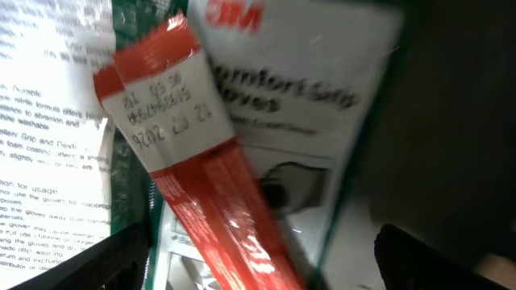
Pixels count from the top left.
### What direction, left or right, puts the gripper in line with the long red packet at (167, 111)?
Left

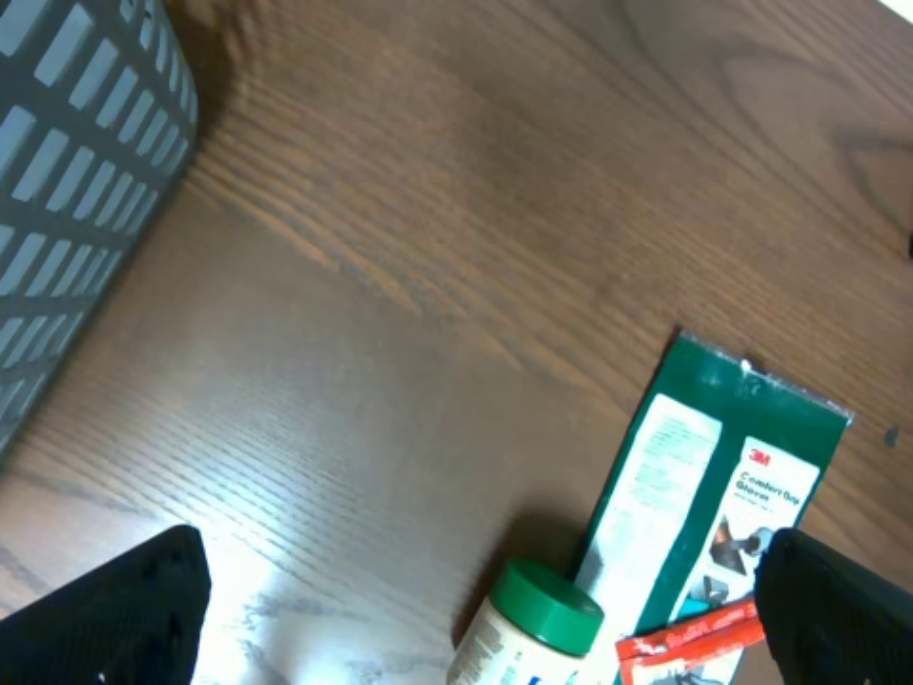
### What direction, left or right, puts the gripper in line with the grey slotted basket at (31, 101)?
Left

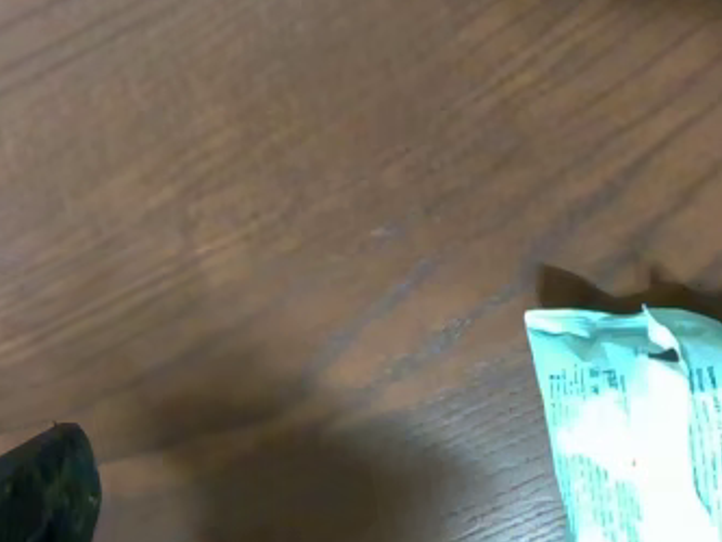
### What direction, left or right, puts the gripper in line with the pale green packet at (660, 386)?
Right

